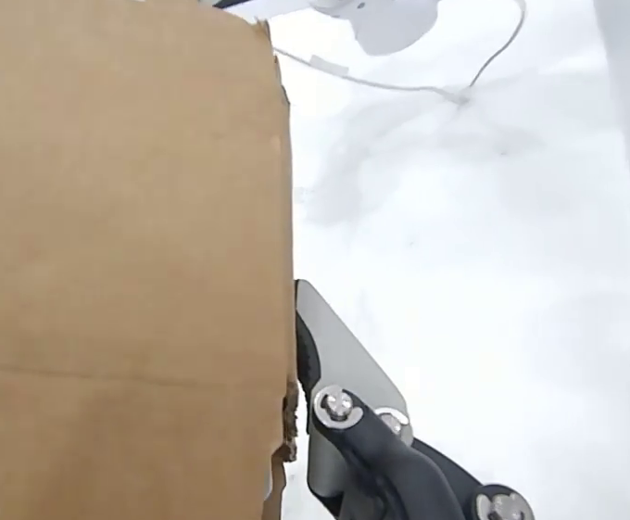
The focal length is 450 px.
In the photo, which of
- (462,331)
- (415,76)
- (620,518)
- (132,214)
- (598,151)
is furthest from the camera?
(415,76)

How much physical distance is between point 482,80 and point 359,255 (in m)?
0.248

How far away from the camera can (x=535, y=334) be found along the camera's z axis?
0.300 metres

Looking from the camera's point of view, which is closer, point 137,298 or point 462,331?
point 137,298

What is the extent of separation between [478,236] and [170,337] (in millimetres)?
334

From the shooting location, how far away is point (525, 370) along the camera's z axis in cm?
28.7

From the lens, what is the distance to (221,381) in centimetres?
6.2

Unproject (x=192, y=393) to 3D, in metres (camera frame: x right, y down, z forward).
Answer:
(-0.017, 0.019, 0.060)

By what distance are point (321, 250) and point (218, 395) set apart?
13.25 inches

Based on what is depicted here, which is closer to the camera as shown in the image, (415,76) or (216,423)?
(216,423)

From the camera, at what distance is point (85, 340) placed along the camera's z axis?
0.196ft

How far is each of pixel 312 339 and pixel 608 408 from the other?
0.243m

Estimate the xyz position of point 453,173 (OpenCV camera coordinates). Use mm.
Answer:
(124, -77, 409)

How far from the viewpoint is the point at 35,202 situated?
0.067 m

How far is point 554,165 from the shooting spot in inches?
15.06

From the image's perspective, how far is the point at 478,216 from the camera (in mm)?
372

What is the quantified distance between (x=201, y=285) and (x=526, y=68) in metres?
0.505

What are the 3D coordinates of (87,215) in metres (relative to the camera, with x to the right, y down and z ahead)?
(-0.036, -0.007, 0.069)

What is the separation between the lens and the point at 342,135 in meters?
0.489

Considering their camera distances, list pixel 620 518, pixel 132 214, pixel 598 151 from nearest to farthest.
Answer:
1. pixel 132 214
2. pixel 620 518
3. pixel 598 151

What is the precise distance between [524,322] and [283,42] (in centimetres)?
54.3

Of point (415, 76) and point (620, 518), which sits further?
point (415, 76)

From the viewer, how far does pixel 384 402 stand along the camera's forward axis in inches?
3.64
